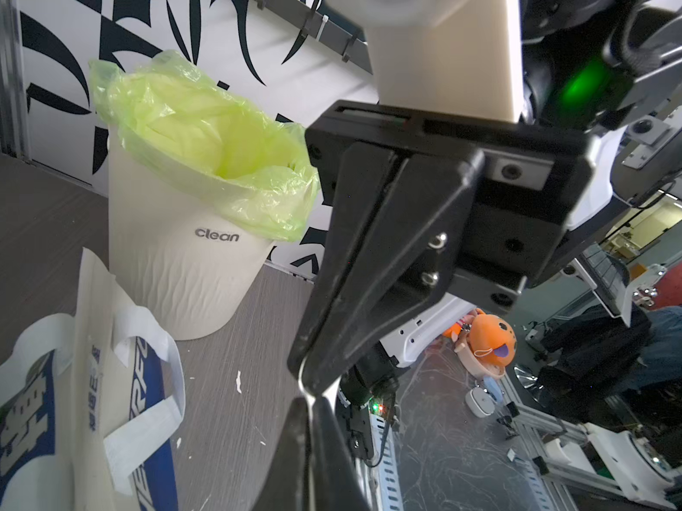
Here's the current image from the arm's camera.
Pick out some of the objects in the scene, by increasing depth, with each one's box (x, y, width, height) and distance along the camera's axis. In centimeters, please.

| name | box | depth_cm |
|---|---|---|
| white trash can | [109, 128, 164, 212] | 35.2 |
| green plastic bag | [90, 51, 229, 190] | 50.6 |
| small white device | [465, 387, 30, 31] | 64.5 |
| orange plush toy | [468, 314, 48, 53] | 69.5 |

